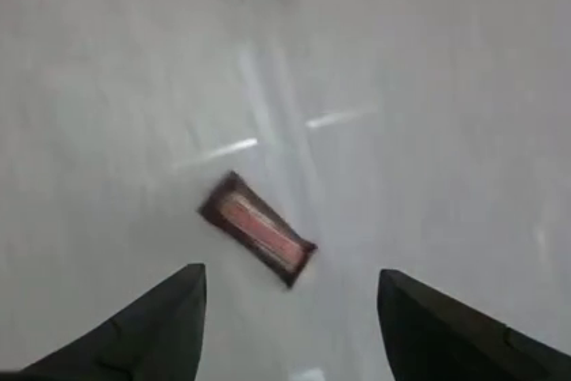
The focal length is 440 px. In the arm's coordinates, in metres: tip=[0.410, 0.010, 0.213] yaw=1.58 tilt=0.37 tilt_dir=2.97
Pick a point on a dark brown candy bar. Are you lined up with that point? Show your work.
Dark brown candy bar: pixel (233, 210)
Spot straight below the gripper: (250, 234)
Error right in the image ≈ -0.012 m
Error up in the image ≈ 0.017 m
Image right, in the arm's axes = (cos(yaw), sin(yaw)) = (cos(1.58), sin(1.58)) = (-0.009, 1.000)
Image up, in the arm's axes = (-sin(yaw), cos(yaw)) = (-1.000, -0.009)
Move = error right × image right + error up × image up = -0.012 × (-0.009, 1.000) + 0.017 × (-1.000, -0.009) = (-0.017, -0.012) m
New position = tip + move = (0.410, 0.010) + (-0.017, -0.012) = (0.393, -0.002) m
Distance to move = √((-0.017)² + (-0.012)²) = 0.021 m
Lined up (within 0.02 m)? 0.021 ≥ 0.02, so no
